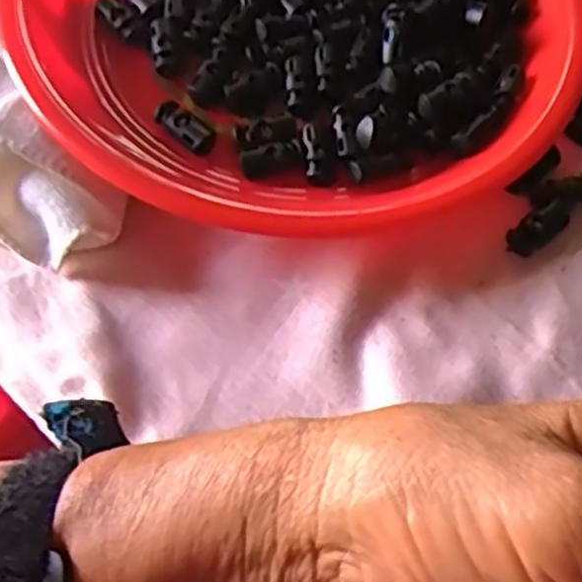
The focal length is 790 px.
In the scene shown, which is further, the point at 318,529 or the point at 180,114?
the point at 180,114

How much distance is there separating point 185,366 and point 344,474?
0.156 m

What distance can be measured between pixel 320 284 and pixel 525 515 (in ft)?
0.626

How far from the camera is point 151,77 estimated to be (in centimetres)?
36.7

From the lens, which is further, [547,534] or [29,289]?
[29,289]

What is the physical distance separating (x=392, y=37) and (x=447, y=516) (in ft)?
0.877

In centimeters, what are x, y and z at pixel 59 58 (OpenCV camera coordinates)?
(-9.9, -10.0, 36.2)

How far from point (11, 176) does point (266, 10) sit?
13.8 centimetres

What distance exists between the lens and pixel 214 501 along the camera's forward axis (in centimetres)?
18.9

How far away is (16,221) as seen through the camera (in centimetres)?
33.7

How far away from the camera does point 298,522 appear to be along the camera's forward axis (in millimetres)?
180

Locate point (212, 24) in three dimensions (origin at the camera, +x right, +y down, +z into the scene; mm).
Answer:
(-34, -120, 372)

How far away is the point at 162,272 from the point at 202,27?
11.8 cm

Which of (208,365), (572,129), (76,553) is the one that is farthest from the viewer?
(572,129)

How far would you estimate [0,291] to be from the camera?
0.340m

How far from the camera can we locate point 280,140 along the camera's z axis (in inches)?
13.62

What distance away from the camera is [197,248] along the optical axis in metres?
0.340

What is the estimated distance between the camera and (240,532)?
0.617ft

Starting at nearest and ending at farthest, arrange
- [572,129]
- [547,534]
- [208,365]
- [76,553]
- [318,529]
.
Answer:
[547,534] → [318,529] → [76,553] → [208,365] → [572,129]

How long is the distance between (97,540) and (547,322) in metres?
0.196

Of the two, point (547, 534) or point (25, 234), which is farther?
point (25, 234)

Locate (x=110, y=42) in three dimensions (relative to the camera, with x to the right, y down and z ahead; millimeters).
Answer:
(-81, -111, 375)

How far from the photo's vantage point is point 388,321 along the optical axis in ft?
1.043
